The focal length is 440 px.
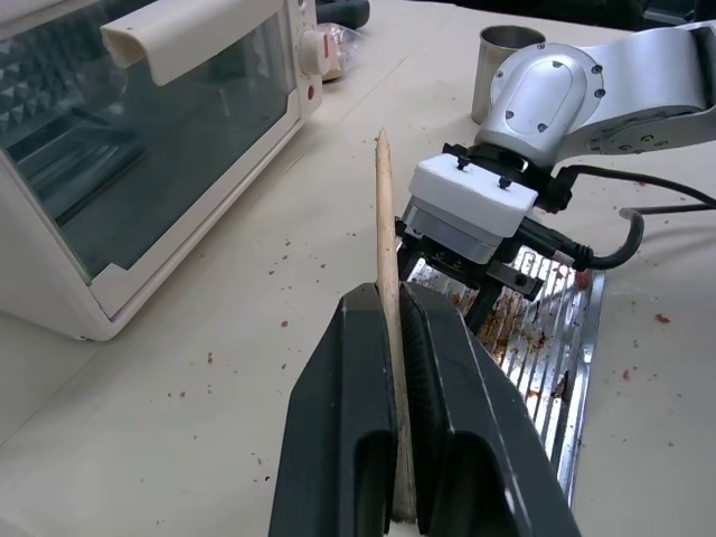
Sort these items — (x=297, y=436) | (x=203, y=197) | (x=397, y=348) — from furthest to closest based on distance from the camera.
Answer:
(x=203, y=197), (x=397, y=348), (x=297, y=436)

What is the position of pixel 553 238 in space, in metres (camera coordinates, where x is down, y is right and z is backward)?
(-0.017, 0.108, -0.237)

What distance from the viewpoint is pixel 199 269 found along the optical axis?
1.059 feet

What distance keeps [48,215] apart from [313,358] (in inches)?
7.54

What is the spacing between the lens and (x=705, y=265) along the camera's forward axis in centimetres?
30.0

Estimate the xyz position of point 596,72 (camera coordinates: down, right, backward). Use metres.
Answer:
(-0.108, 0.132, -0.234)

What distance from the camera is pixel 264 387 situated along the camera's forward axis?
256mm

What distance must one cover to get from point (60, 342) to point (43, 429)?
58 millimetres

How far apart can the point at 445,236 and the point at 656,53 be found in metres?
0.146

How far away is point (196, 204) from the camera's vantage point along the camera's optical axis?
0.298 metres

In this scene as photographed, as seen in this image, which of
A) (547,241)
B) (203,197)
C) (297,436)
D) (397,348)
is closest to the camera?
(297,436)

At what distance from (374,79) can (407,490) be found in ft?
1.700

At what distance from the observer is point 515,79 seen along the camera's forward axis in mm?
240

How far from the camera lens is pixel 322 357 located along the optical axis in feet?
0.241

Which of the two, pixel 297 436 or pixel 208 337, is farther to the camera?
pixel 208 337

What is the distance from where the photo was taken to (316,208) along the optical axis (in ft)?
1.196

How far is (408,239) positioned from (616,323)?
0.143 meters

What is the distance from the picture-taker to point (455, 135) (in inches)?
16.94

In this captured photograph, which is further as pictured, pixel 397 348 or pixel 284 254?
pixel 284 254

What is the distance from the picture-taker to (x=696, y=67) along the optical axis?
223mm

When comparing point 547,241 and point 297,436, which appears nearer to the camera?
point 297,436

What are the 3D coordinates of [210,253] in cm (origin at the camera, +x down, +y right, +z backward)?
(-1.3, -10.7, -33.3)

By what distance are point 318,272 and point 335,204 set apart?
77mm
